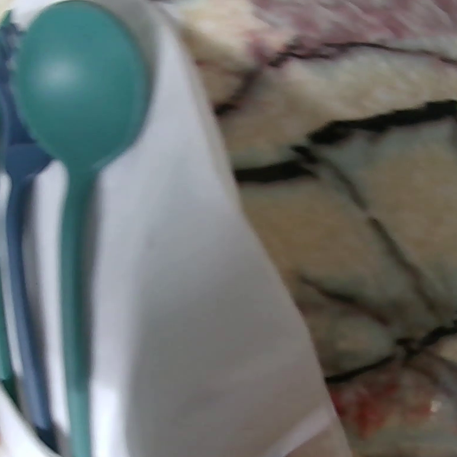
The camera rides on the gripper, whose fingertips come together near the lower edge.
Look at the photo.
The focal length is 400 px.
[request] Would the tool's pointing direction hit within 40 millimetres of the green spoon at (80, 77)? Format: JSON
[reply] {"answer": false}
